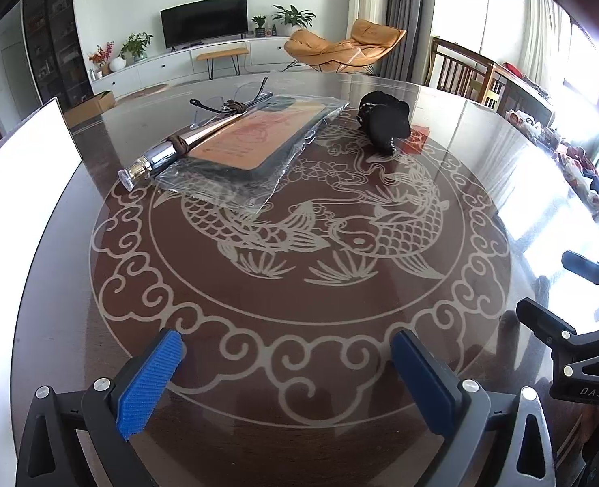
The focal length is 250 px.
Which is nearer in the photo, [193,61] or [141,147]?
[141,147]

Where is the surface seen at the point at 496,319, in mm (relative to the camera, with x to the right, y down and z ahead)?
(132, 48, 121)

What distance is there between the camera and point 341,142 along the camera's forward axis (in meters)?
0.230

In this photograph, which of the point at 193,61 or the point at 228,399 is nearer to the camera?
the point at 228,399

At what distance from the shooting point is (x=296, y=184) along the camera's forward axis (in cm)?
18.4

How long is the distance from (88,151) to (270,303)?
0.350 meters

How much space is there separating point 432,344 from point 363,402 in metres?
0.050

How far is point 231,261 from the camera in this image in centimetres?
13.9

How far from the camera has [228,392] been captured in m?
0.095

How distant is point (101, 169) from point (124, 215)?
0.114 metres

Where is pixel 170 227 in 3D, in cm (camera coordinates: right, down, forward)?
(-8.8, -1.2, 15.4)

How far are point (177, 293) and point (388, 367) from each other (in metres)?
0.118

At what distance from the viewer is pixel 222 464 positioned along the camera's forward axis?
7.3 centimetres

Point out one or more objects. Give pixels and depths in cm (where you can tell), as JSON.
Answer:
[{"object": "white board", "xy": [16, 173]}, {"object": "small red packet", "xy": [417, 139], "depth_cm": 25.7}, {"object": "slim chrome-tipped stick", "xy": [162, 157], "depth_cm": 19.2}, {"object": "clear plastic sleeve", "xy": [251, 141]}]

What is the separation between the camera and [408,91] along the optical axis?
41.5 centimetres

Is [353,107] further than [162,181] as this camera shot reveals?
Yes

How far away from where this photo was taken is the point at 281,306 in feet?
0.406

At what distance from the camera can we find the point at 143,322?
0.112 metres
